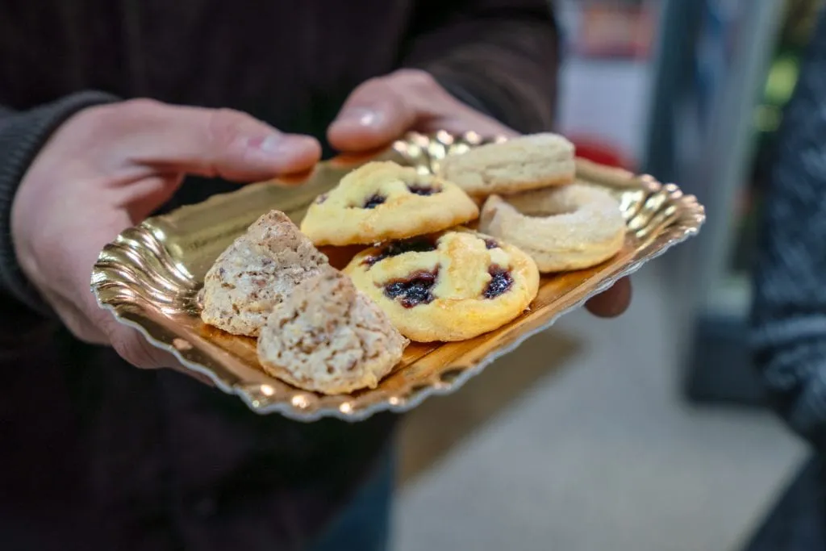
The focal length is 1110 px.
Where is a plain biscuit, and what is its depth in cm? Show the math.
Pixel: (558, 225)
Edge pixels: (481, 218), (624, 233)
Span in the image = sqrt((624 - 481)^2 + (233 - 218)^2) = 144 px
Real span ≈ 5.7 cm
Depth = focal length * real span / span in the image = 1110 * 5.7 / 144 = 43.9 cm
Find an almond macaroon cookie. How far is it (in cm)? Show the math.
Pixel: (329, 337)
Edge pixels: (261, 332), (408, 342)
Span in the image = sqrt((408 - 261)^2 + (342 - 332)^2) = 147 px
Real span ≈ 4.6 cm
Depth = focal length * real span / span in the image = 1110 * 4.6 / 147 = 34.7 cm
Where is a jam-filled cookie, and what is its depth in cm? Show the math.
Pixel: (447, 283)
Edge pixels: (352, 280), (538, 286)
Span in the image = sqrt((538 - 352)^2 + (286 - 280)^2) = 186 px
Real span ≈ 6.7 cm
Depth = focal length * real span / span in the image = 1110 * 6.7 / 186 = 40.0 cm
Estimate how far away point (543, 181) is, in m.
0.459
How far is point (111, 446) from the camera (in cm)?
47.0
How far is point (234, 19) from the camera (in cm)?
48.1
